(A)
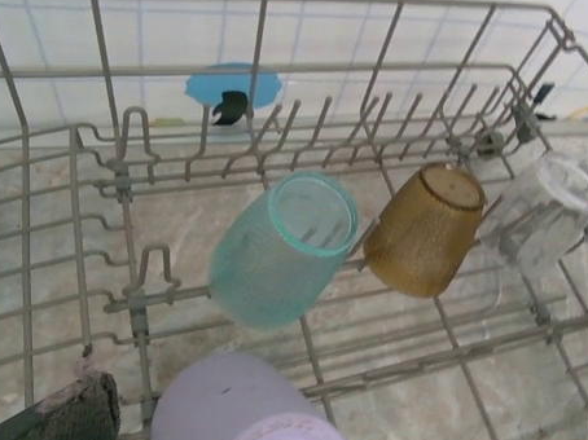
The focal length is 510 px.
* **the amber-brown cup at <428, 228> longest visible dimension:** 10 centimetres
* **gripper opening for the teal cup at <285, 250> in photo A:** 7 centimetres
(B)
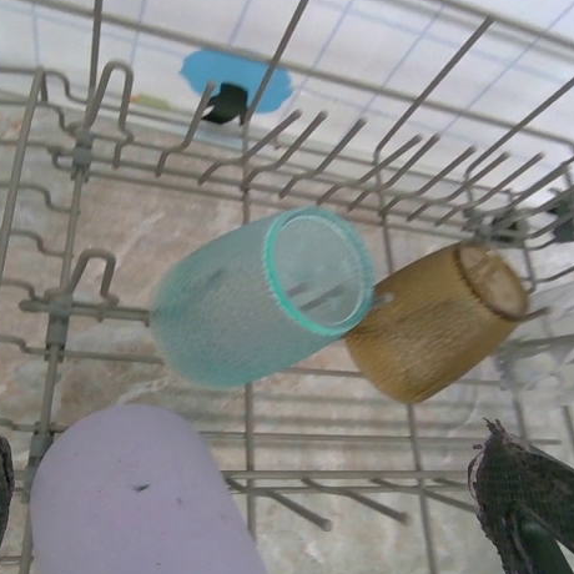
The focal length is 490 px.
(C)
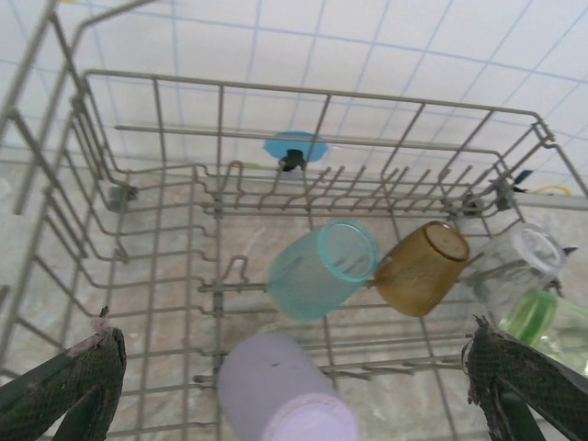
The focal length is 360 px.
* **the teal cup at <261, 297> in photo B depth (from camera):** 19 centimetres
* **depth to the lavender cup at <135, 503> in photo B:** 15 centimetres
